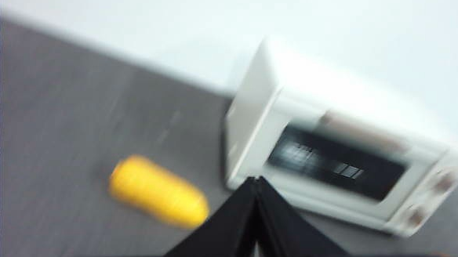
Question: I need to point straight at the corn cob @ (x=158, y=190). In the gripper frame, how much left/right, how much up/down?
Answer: Move the gripper 12.5 cm left and 17.8 cm down.

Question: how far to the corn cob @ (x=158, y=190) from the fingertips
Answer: It's 36.4 cm.

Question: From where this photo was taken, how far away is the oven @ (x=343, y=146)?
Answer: That's 53.6 cm.

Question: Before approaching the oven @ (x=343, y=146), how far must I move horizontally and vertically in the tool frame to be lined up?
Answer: The sideways and vertical offset from the gripper's axis to the oven @ (x=343, y=146) is 13.1 cm right and 16.0 cm down.

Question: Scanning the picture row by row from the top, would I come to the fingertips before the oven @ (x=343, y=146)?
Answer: No.

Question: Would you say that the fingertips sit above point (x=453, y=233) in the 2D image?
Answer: Yes.

